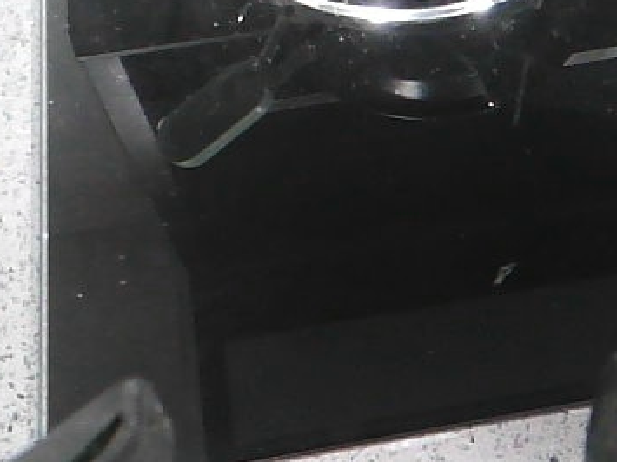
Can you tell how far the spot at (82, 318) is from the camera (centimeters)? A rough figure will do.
About 28 centimeters.

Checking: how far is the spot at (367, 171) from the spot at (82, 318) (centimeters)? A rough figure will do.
About 11 centimeters.

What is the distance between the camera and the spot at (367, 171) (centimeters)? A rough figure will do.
About 30 centimeters.

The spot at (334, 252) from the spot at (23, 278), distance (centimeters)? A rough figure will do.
About 10 centimeters.

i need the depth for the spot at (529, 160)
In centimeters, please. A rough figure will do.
About 29 centimeters.

